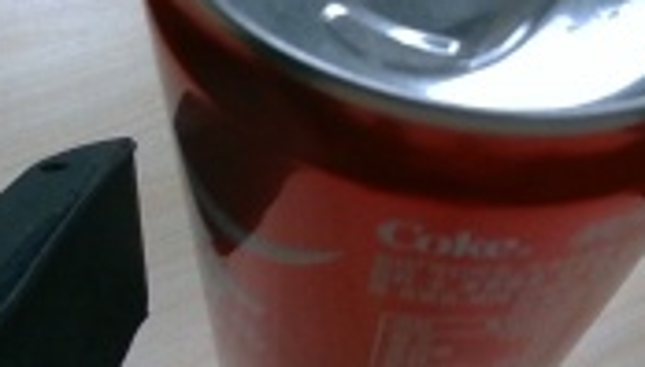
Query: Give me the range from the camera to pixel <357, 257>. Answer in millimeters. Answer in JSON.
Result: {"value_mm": 65}
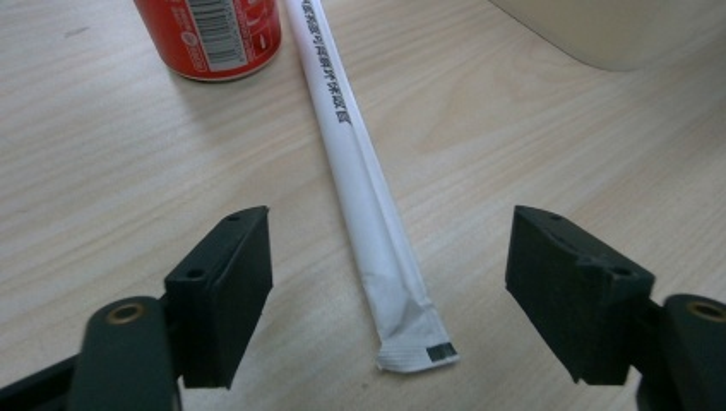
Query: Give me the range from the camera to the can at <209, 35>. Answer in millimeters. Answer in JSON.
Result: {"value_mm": 143}
